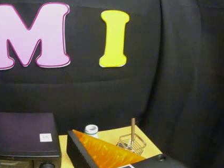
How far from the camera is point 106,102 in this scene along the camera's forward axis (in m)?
0.941

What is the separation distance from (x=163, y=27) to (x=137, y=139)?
700mm

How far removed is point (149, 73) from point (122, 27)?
0.354 metres

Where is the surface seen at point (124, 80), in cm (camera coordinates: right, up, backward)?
(6.6, 1.9, -95.2)

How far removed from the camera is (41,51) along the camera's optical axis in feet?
2.213

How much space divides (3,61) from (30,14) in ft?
0.840

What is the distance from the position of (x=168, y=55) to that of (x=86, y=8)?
57.1 centimetres

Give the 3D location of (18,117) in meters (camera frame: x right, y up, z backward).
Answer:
(-0.272, -0.128, -0.465)

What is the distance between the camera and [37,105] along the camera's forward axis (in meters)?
0.752

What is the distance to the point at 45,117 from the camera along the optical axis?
0.499 meters

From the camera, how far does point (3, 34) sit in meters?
0.568

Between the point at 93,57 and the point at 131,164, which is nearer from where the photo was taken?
the point at 131,164

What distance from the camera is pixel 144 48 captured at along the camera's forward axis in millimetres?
960

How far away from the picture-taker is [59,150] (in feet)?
1.227

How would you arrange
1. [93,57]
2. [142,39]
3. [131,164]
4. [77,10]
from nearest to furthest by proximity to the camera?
[131,164] → [77,10] → [93,57] → [142,39]

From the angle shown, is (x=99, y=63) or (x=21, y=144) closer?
(x=21, y=144)

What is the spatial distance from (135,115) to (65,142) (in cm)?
54.6

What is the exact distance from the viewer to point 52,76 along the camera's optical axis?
2.428 feet

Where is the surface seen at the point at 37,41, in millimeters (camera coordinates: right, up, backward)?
(-305, 205, -651)

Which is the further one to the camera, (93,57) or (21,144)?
(93,57)

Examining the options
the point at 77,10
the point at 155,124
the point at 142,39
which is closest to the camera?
the point at 77,10

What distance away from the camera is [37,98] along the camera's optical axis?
0.740m

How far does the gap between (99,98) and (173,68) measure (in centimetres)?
48.2
